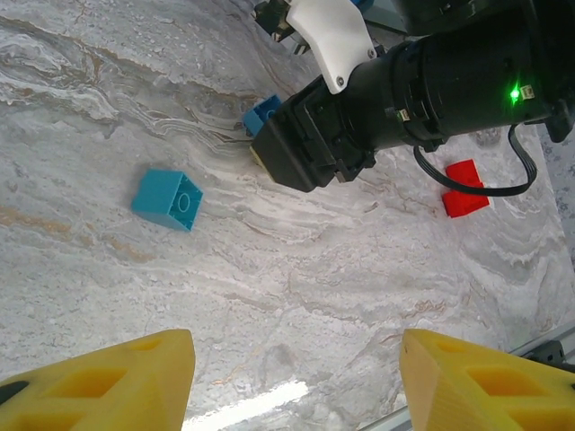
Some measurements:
As viewed by the camera, the gripper fingers sit, relative to the small red plastic brick seen at <464, 206>, on the left.
In the image, the loose turquoise-blue studded plastic brick seen at <167, 199> is, relative to the small red plastic brick seen at <464, 206>, on the left.
The depth of the loose turquoise-blue studded plastic brick seen at <167, 199> relative to the small red plastic brick seen at <464, 206>, from the camera's perspective: closer.
